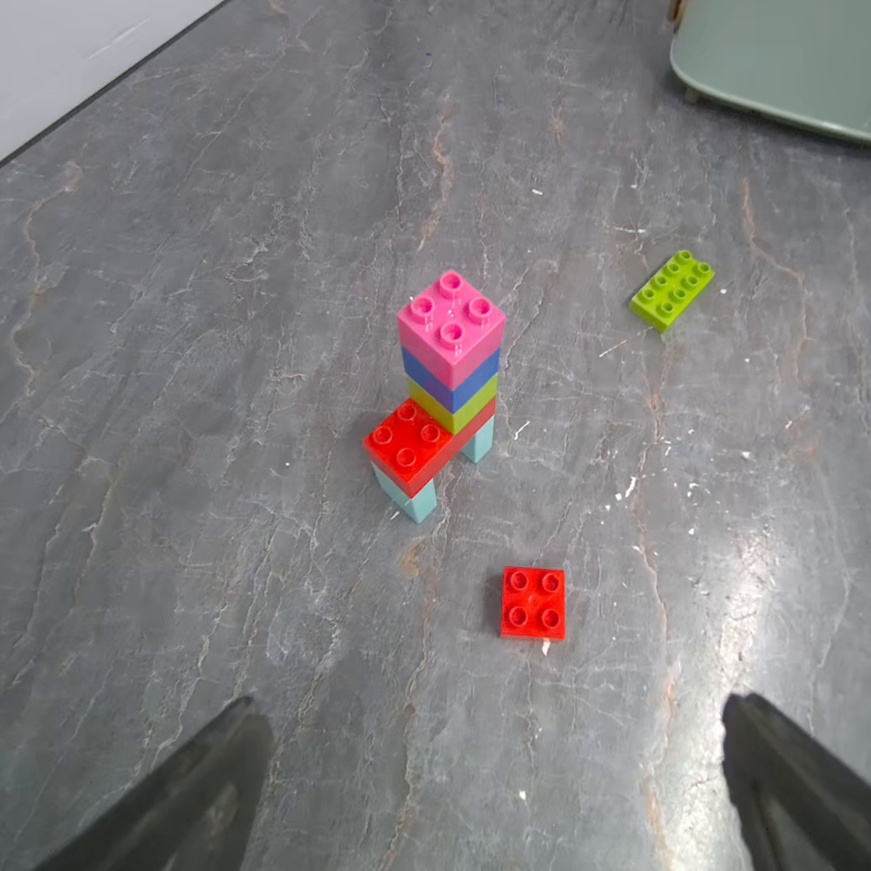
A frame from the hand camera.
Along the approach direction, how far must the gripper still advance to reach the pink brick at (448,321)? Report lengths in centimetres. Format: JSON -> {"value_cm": 12.6}
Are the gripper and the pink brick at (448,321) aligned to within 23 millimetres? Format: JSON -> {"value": false}
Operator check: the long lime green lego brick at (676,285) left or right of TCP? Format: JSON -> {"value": "right"}
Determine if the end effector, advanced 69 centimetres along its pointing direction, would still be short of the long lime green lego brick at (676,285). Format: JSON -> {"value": false}
